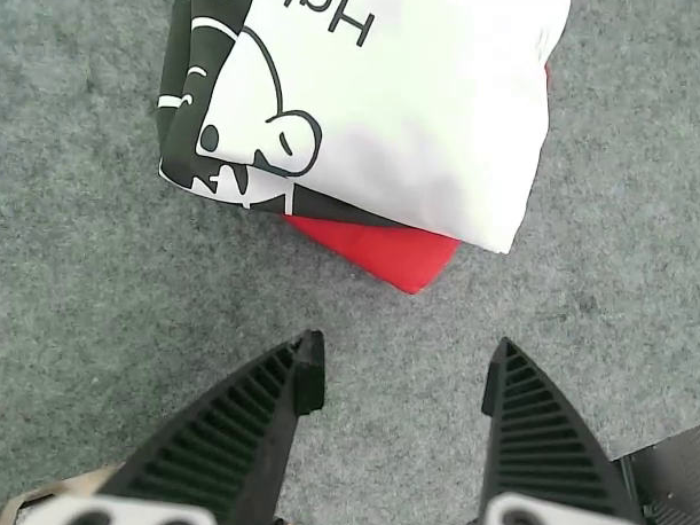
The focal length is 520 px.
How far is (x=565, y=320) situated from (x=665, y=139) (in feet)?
0.449

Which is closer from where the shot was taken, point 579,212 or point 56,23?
point 56,23

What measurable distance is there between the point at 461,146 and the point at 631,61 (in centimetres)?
19.8

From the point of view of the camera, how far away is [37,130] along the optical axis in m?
0.239

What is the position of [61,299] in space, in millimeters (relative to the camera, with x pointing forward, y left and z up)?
(242, 135, -17)

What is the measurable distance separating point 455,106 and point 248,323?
5.69 inches

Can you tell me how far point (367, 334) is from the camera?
0.927 feet

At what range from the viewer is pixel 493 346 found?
30.3cm

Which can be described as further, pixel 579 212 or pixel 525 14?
pixel 579 212

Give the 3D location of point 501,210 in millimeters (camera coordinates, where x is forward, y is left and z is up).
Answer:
(208, -60, 21)

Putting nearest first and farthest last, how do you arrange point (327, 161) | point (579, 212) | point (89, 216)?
point (327, 161) → point (89, 216) → point (579, 212)

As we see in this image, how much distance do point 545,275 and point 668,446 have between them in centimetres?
72.9

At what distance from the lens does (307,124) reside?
0.682 feet

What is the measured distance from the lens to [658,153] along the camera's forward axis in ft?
1.101

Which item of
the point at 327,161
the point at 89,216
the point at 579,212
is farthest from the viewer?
the point at 579,212

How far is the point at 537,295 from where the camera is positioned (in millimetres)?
312

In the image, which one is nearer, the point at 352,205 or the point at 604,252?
the point at 352,205

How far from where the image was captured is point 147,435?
25.2 centimetres

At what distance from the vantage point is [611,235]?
326mm

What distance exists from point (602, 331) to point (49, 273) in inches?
12.15

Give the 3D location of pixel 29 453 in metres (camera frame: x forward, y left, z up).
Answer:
(0.238, 0.148, -0.088)

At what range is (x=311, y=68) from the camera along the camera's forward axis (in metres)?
0.215

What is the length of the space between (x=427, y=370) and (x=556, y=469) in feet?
0.682
